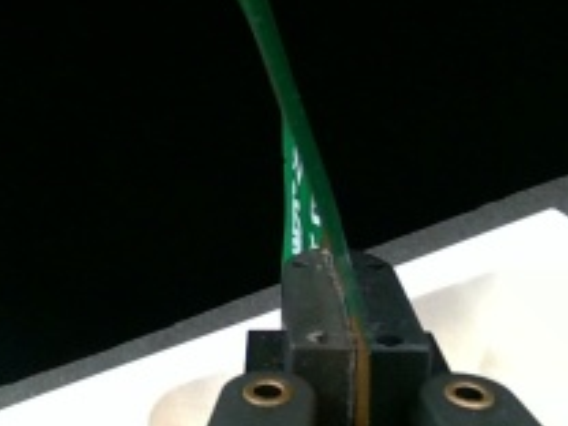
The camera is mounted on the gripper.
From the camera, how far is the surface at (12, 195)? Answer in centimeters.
95.8
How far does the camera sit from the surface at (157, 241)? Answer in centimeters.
108.1
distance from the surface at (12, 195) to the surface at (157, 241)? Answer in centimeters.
25.6
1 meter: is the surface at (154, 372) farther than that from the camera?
no
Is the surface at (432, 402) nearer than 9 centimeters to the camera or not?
yes
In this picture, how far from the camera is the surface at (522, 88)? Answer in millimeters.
1135
